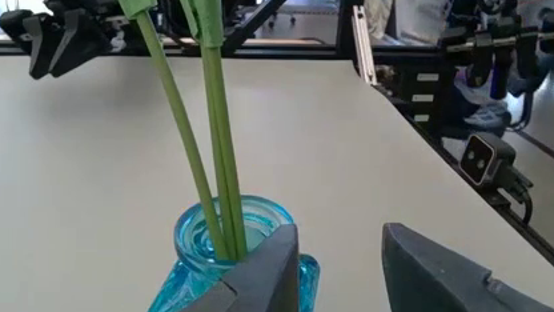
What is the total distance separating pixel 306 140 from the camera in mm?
515

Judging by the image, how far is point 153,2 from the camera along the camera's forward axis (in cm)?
15.9

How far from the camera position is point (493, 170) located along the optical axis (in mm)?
422

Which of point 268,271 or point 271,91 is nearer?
point 268,271

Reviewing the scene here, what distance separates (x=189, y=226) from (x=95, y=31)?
439 mm

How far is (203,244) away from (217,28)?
80 mm

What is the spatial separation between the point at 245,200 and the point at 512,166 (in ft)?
1.11

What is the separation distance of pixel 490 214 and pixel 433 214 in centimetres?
5.8

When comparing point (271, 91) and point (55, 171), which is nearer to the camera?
point (55, 171)

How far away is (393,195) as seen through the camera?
1.389 feet

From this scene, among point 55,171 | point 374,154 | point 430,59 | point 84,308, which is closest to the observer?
point 84,308

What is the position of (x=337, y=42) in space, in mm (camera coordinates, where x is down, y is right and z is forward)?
(-211, 114, 807)

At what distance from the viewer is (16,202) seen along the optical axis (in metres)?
0.38

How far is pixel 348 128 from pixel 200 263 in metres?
0.42

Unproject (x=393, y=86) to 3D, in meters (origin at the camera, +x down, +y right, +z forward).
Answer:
(-0.138, 0.233, 0.854)

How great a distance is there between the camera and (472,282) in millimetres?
70

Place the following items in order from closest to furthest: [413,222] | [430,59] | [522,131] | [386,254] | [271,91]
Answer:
[386,254] → [413,222] → [271,91] → [430,59] → [522,131]

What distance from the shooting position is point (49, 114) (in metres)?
0.54

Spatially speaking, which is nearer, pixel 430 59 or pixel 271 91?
pixel 271 91

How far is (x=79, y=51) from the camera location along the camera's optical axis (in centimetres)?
51.7

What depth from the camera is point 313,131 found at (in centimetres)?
53.8

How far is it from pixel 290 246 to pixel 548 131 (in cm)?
318.9

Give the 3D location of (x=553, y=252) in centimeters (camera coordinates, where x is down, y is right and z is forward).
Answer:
(8.4, 24.2, 36.0)
